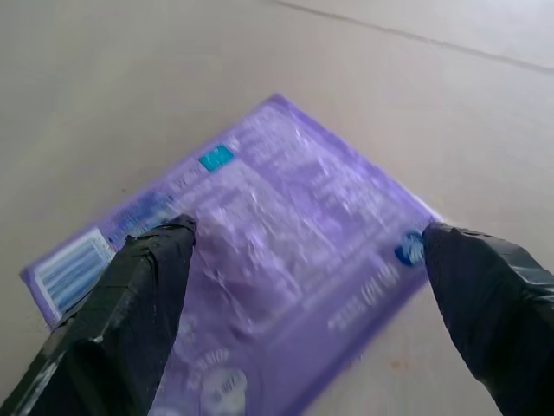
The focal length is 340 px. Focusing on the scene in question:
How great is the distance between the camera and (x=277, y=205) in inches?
5.40

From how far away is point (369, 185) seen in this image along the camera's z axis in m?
0.143

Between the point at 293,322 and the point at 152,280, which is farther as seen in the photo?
the point at 293,322

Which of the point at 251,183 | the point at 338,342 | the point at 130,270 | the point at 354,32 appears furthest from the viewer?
the point at 354,32

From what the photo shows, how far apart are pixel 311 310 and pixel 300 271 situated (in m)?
0.014

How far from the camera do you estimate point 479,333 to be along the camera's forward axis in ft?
0.239

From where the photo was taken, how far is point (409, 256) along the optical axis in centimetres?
12.3

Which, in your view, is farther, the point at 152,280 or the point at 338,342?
the point at 338,342

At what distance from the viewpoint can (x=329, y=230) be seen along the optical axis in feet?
0.426

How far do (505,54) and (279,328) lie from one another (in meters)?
0.246

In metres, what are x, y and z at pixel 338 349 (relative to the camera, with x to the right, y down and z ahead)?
(0.021, 0.047, 0.112)

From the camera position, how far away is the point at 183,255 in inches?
3.56

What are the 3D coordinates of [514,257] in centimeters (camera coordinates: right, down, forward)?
(4.9, 1.0, 6.9)

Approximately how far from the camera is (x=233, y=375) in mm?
107

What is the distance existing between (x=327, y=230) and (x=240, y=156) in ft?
0.178

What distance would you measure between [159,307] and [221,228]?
0.060 meters

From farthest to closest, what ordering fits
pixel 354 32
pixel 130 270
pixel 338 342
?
1. pixel 354 32
2. pixel 338 342
3. pixel 130 270

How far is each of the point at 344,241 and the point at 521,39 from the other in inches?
8.98

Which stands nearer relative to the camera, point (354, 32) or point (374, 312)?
point (374, 312)

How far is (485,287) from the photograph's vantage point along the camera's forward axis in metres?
0.071

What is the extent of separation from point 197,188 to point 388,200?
0.080 metres

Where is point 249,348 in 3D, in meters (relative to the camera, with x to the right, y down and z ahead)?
(-0.007, 0.045, 0.110)

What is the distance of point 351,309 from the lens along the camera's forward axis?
116 millimetres
